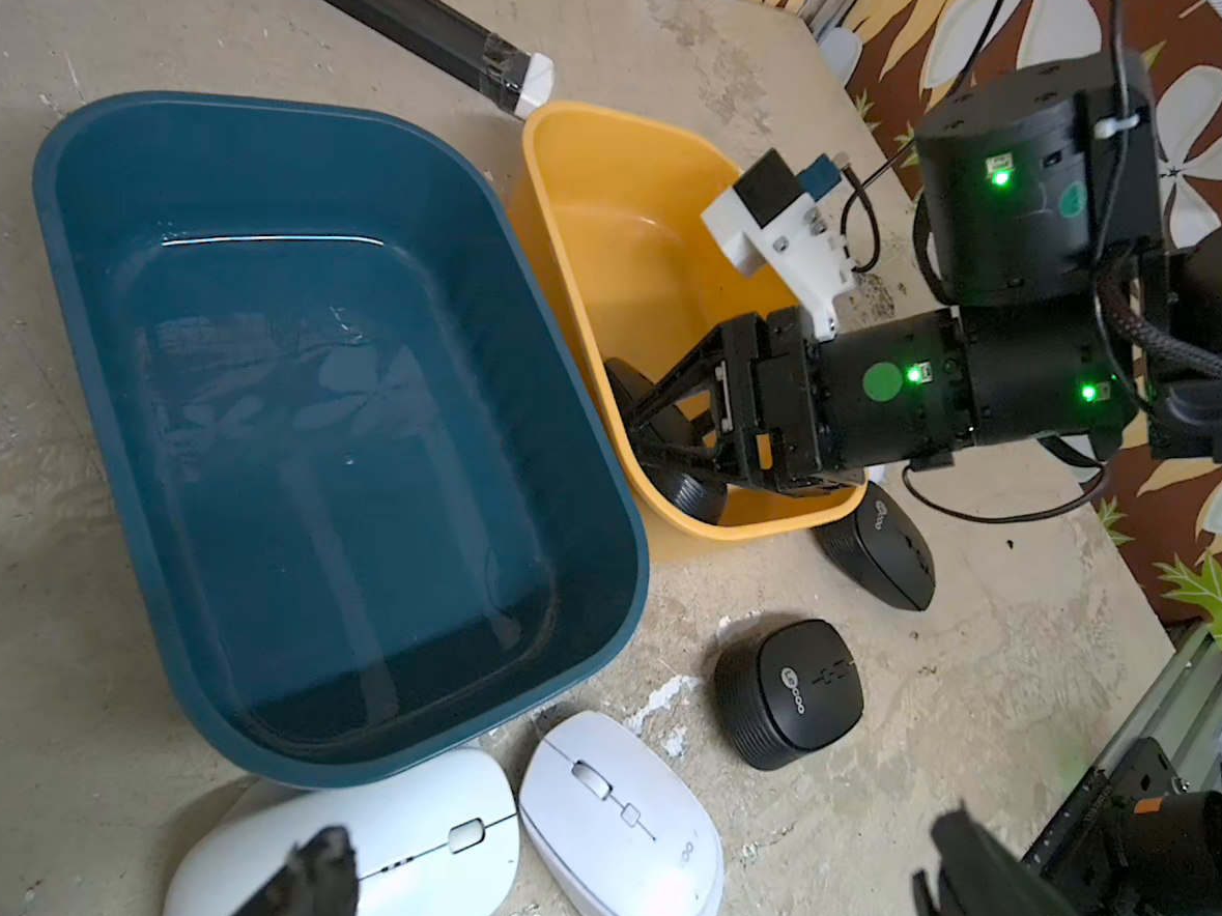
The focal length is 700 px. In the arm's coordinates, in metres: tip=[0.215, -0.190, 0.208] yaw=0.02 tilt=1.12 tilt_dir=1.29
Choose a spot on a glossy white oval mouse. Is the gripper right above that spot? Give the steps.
Glossy white oval mouse: pixel (415, 850)
Spot straight below the gripper: (384, 907)
Error right in the picture ≈ 0.007 m
Error up in the picture ≈ 0.016 m
Picture right, in the arm's axes = (cos(yaw), sin(yaw)) = (cos(0.02), sin(0.02)) = (1.000, 0.020)
Picture up, in the arm's axes = (-sin(yaw), cos(yaw)) = (-0.020, 1.000)
Move = error right · picture right + error up · picture up = 0.007 · (1.000, 0.020) + 0.016 · (-0.020, 1.000) = (0.007, 0.016) m
New position = tip + move = (0.215, -0.190) + (0.007, 0.016) = (0.222, -0.174) m
Distance to move = √(0.007² + 0.016²) = 0.017 m
Lined up (within 0.02 m)? 0.017 < 0.02, so yes
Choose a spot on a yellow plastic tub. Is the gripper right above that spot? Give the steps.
Yellow plastic tub: pixel (619, 216)
Spot straight below the gripper: (384, 907)
Error right in the picture ≈ 0.077 m
Error up in the picture ≈ 0.365 m
Picture right, in the arm's axes = (cos(yaw), sin(yaw)) = (cos(0.02), sin(0.02)) = (1.000, 0.020)
Picture up, in the arm's axes = (-sin(yaw), cos(yaw)) = (-0.020, 1.000)
Move = error right · picture right + error up · picture up = 0.077 · (1.000, 0.020) + 0.365 · (-0.020, 1.000) = (0.070, 0.367) m
New position = tip + move = (0.215, -0.190) + (0.070, 0.367) = (0.285, 0.177) m
Distance to move = √(0.070² + 0.367²) = 0.374 m
Lined up (within 0.02 m)? 0.374 ≥ 0.02, so no
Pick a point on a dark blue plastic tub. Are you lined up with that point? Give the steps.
Dark blue plastic tub: pixel (315, 419)
Spot straight below the gripper: (384, 907)
Error right in the picture ≈ -0.058 m
Error up in the picture ≈ 0.168 m
Picture right, in the arm's axes = (cos(yaw), sin(yaw)) = (cos(0.02), sin(0.02)) = (1.000, 0.020)
Picture up, in the arm's axes = (-sin(yaw), cos(yaw)) = (-0.020, 1.000)
Move = error right · picture right + error up · picture up = -0.058 · (1.000, 0.020) + 0.168 · (-0.020, 1.000) = (-0.061, 0.167) m
New position = tip + move = (0.215, -0.190) + (-0.061, 0.167) = (0.154, -0.023) m
Distance to move = √((-0.061)² + 0.167²) = 0.178 m
Lined up (within 0.02 m)? 0.178 ≥ 0.02, so no
